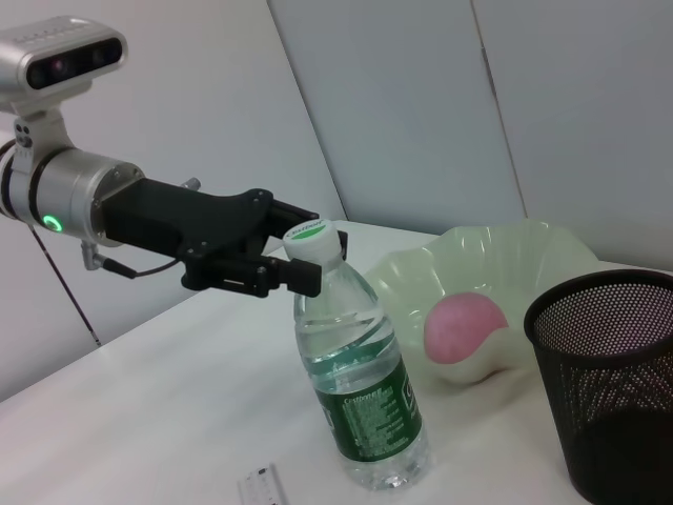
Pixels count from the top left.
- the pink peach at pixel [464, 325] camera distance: 0.465m
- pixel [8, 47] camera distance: 0.334m
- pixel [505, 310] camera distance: 0.557m
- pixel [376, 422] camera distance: 0.389m
